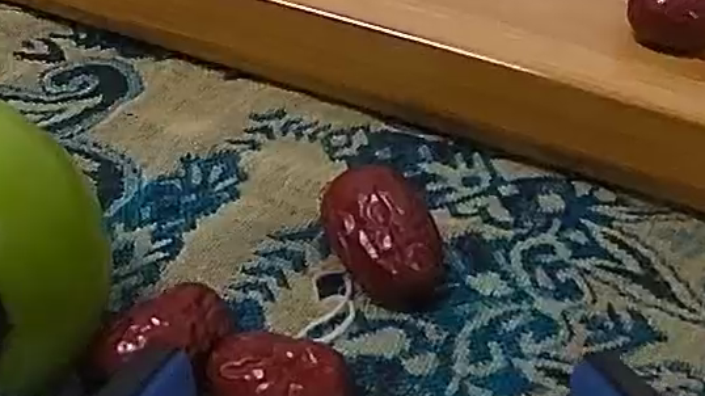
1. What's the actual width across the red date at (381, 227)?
21mm
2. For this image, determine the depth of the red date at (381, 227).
196mm
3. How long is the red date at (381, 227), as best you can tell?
32mm
